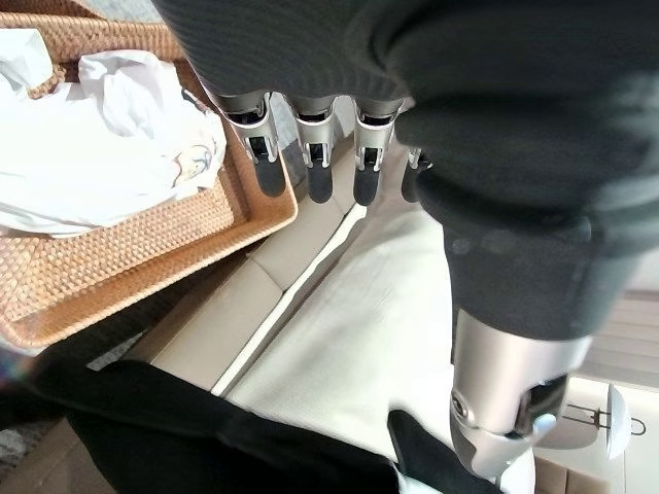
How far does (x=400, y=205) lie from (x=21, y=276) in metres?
0.586

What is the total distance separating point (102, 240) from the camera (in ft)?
1.349

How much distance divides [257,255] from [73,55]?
316 mm

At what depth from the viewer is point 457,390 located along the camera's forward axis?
0.079 meters

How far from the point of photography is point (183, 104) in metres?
0.421

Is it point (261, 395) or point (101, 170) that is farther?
point (261, 395)

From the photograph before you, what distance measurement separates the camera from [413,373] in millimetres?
487

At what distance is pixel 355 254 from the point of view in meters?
0.581

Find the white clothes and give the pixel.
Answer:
(104,135)

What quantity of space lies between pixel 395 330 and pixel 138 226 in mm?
394

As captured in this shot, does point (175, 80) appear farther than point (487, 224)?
Yes

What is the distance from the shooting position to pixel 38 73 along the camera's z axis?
12.79 inches

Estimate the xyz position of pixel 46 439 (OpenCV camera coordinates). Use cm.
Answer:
(-33.8, 20.0, 36.7)

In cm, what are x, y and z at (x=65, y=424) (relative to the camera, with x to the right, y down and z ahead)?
(-31.9, 18.4, 37.2)

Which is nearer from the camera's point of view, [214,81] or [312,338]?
[214,81]

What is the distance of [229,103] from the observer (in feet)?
0.386

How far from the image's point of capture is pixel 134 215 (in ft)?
1.440

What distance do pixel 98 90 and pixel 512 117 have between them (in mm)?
473
